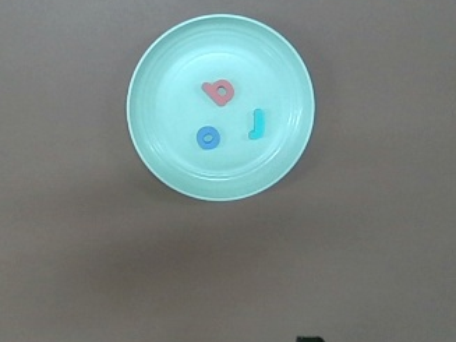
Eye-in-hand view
Quick one: is the green plate at (221,99) under 30cm wide? (Y/N)
Y

